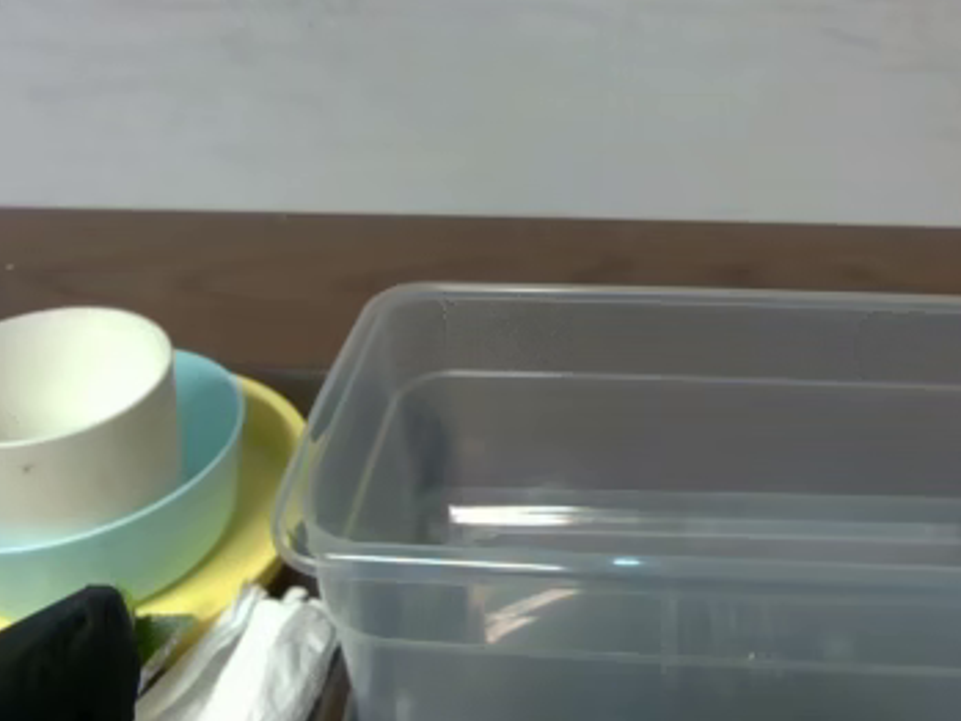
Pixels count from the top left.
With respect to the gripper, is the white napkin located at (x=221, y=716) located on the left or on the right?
left

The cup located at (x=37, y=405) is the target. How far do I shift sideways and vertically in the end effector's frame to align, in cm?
left by 18.2 cm, down by 7.5 cm

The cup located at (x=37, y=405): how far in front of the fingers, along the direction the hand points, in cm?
19.5 cm

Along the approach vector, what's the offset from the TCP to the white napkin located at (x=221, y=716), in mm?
111 mm

